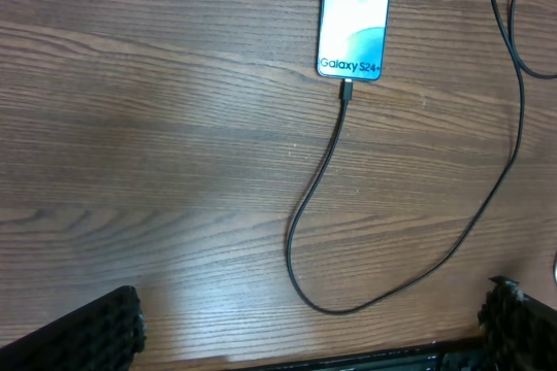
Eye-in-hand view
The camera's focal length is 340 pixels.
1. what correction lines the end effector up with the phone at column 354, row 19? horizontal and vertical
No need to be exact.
Right 0.05 m and up 0.08 m.
